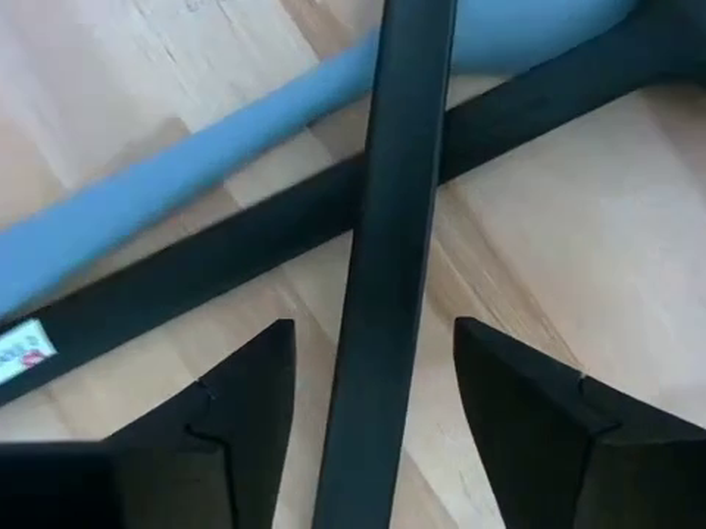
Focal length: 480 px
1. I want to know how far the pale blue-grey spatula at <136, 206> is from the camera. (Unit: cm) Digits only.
13.6
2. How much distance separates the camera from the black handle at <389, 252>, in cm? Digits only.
12.0
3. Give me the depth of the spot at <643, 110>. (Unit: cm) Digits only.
13.5
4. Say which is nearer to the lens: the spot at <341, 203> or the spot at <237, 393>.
spot at <237, 393>
